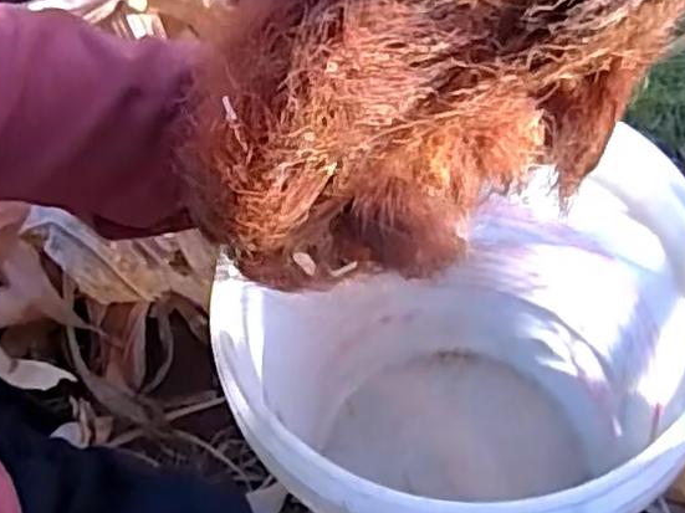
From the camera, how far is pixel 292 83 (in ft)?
0.929

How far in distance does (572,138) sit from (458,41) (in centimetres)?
13.6

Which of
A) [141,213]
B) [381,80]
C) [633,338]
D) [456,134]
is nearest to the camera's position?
[381,80]

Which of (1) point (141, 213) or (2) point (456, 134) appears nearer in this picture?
(2) point (456, 134)

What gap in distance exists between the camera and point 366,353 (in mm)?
816

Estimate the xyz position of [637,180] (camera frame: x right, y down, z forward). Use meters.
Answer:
(0.197, -0.051, 0.550)

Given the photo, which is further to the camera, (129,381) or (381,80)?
(129,381)

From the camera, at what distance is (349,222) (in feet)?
1.316

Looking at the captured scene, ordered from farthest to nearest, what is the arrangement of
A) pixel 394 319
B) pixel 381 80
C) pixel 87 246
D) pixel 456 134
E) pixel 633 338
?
pixel 394 319 > pixel 633 338 > pixel 87 246 > pixel 456 134 > pixel 381 80

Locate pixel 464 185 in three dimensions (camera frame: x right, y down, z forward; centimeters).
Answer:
(5.9, -3.5, 40.1)

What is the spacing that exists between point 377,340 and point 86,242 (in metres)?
0.357

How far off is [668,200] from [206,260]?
351mm

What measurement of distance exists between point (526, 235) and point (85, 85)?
16.07 inches

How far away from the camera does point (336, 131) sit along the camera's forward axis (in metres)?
0.312

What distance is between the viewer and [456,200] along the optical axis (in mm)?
402

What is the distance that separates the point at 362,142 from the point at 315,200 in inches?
1.33

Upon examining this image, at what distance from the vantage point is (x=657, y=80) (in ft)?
2.443

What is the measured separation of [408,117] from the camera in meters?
0.323

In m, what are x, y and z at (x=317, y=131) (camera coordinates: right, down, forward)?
(-0.009, -0.047, 0.306)

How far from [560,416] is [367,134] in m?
0.553

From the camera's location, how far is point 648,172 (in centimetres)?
54.0

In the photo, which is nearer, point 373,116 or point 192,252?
point 373,116

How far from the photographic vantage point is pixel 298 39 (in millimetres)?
280
